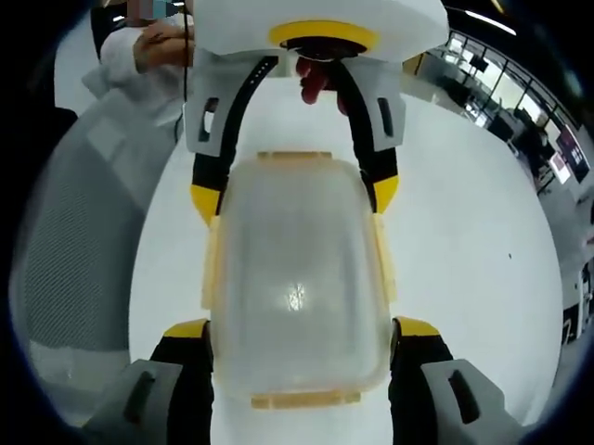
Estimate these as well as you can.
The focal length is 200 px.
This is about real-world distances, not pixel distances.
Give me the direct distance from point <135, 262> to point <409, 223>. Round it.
About 0.34 meters.
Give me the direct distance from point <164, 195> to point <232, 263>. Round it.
About 0.18 meters.
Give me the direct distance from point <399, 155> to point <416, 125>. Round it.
About 0.15 meters.
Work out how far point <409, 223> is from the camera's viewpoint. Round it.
About 0.21 meters.
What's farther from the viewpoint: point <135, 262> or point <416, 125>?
Point <416, 125>.
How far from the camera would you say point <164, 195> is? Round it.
About 0.22 meters.
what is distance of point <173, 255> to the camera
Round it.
About 0.18 meters.
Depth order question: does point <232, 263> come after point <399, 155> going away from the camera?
No.
